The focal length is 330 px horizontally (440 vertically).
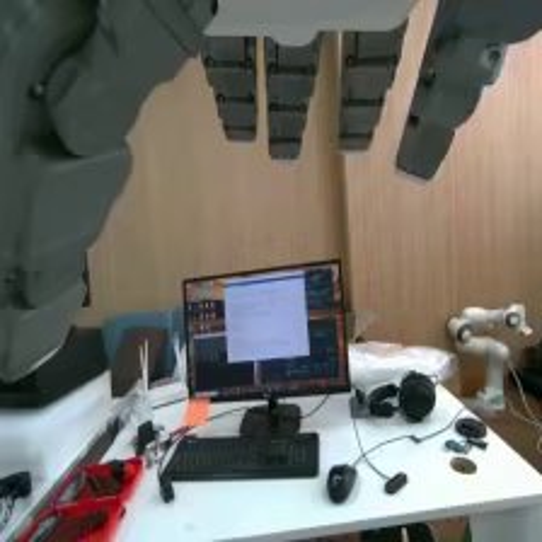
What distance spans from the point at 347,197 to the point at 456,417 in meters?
1.697

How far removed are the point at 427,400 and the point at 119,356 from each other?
211.6 centimetres

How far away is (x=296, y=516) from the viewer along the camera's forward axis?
0.750m

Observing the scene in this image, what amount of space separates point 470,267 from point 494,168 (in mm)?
613

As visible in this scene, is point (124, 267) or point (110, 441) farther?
point (124, 267)

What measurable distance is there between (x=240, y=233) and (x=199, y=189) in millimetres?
445

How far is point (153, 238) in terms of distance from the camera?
2.832m

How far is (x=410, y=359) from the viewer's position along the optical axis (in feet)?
3.795

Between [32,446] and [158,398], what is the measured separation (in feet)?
1.560

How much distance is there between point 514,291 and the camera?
264.7 centimetres

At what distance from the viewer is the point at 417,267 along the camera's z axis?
8.410 feet

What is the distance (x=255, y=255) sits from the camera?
282.7 centimetres

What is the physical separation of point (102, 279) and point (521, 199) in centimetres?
347.9

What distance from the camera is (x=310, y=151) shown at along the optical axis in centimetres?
277.9

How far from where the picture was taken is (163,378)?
2.412 meters

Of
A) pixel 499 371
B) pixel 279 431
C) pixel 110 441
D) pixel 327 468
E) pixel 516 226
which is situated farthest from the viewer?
pixel 516 226

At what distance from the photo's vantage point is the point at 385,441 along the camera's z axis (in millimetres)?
948

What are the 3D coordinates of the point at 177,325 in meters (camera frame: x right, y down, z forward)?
(-0.742, 0.321, 2.547)

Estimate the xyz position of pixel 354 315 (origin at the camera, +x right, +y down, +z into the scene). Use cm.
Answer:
(57.2, 24.7, 237.5)

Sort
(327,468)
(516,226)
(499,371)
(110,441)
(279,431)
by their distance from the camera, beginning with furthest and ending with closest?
1. (516,226)
2. (499,371)
3. (110,441)
4. (279,431)
5. (327,468)

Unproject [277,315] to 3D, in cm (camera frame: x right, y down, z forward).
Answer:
(0.8, 11.3, 108.7)

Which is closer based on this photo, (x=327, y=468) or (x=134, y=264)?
(x=327, y=468)

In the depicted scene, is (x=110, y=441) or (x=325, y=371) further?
(x=110, y=441)
